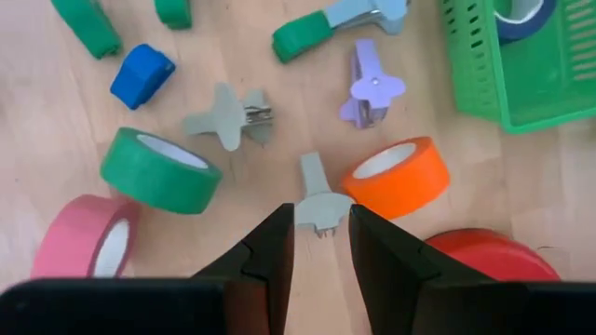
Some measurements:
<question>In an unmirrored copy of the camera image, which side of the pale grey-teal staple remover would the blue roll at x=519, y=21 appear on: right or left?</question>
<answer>right</answer>
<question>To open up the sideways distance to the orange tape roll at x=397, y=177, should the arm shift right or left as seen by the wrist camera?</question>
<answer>left</answer>
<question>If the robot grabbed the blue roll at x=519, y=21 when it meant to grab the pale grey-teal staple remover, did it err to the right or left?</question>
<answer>right</answer>
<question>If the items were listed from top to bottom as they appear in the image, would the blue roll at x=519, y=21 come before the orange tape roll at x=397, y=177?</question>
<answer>yes</answer>
